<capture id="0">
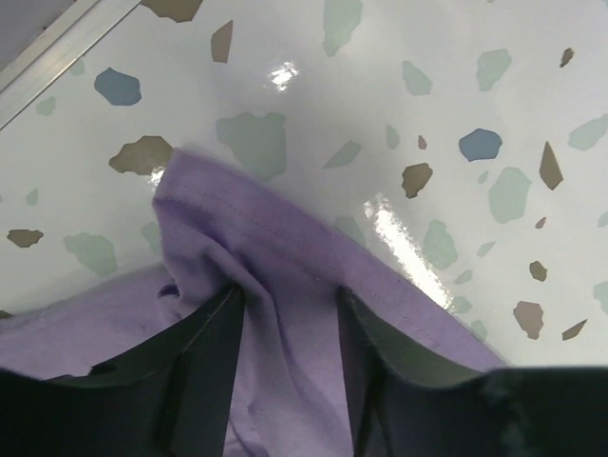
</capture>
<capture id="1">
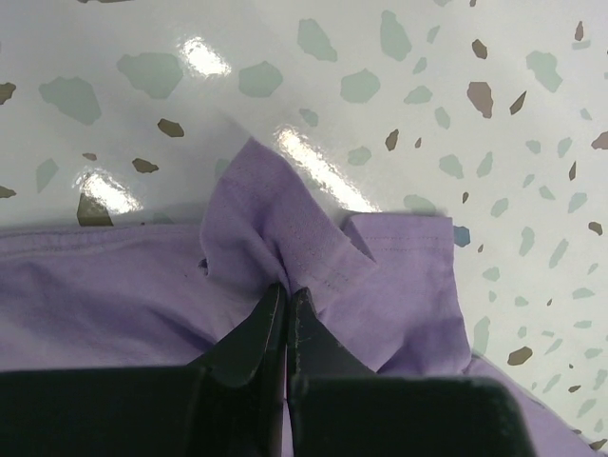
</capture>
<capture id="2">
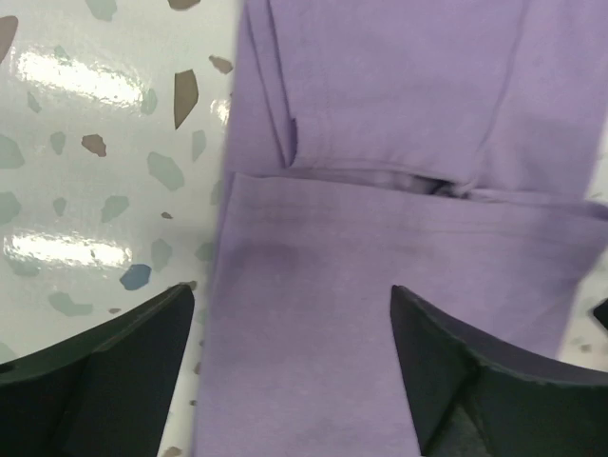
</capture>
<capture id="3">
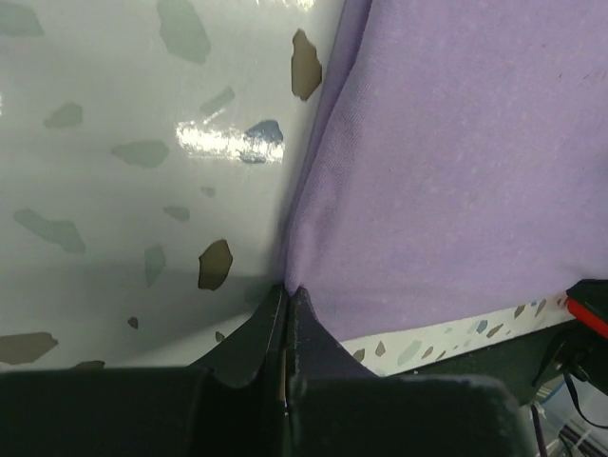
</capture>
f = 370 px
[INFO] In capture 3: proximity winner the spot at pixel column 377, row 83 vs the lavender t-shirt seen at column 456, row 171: The spot at pixel column 377, row 83
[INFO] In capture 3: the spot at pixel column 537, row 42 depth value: 15.0 centimeters
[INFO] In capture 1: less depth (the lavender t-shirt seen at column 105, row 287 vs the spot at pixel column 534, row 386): The lavender t-shirt seen at column 105, row 287
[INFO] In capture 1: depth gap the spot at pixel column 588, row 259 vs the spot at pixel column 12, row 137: 8.7 centimeters
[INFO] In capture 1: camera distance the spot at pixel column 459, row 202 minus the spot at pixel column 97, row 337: 3.0 centimeters
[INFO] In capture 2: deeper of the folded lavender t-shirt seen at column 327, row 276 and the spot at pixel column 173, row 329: The folded lavender t-shirt seen at column 327, row 276
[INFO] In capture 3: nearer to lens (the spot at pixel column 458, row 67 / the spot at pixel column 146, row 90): The spot at pixel column 146, row 90
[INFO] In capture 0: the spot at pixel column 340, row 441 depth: 17.2 centimeters
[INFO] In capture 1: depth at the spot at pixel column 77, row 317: 16.5 centimeters
